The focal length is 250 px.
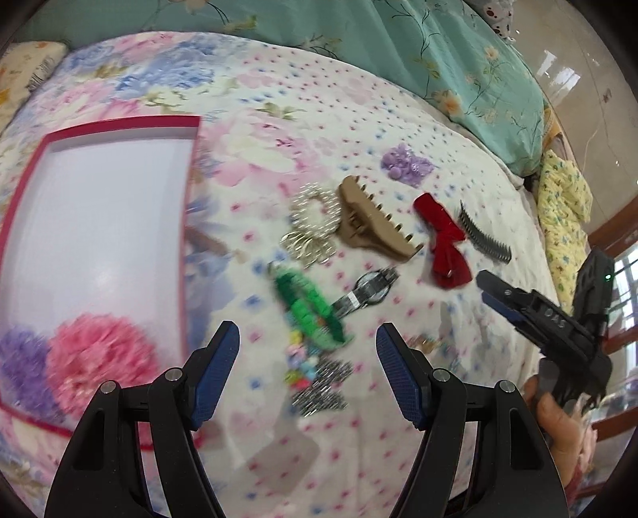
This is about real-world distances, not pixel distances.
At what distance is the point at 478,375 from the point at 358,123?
393mm

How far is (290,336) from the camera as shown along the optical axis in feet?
0.631

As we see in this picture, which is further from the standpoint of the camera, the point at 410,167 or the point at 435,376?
the point at 410,167

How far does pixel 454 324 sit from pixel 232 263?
23.4 cm

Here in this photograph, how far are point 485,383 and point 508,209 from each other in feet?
1.386

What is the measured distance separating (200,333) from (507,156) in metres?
0.910

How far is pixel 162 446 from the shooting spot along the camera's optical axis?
42 mm

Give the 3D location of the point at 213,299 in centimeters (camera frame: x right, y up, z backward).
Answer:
(-7.2, -2.8, -17.9)

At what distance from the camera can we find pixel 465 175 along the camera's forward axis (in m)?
0.381

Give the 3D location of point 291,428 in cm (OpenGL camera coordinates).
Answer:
(-1.3, -13.1, -16.3)

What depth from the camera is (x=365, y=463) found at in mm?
156

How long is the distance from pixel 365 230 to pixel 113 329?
227mm

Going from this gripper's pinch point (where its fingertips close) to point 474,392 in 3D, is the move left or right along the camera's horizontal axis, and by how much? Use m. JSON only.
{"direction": "right", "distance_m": 0.061}

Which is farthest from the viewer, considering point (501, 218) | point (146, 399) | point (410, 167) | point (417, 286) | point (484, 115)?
point (484, 115)

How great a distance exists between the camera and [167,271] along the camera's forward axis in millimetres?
170

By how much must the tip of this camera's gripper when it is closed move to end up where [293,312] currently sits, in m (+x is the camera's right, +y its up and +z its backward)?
(-0.011, -0.005, -0.062)

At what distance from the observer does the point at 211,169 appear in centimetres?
21.4

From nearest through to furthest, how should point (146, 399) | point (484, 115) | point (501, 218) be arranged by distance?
point (146, 399) < point (501, 218) < point (484, 115)

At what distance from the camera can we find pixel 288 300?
194 millimetres

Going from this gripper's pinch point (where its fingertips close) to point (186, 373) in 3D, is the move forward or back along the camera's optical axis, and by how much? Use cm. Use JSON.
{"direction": "back", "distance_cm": 5.7}

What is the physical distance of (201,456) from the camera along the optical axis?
0.411 ft

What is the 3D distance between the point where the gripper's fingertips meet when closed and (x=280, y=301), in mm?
72

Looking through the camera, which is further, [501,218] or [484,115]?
[484,115]

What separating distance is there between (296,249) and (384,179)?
172 mm

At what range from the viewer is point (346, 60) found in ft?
1.146

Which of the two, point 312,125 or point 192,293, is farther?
point 312,125

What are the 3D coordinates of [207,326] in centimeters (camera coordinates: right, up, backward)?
(-7.5, -4.7, -16.9)
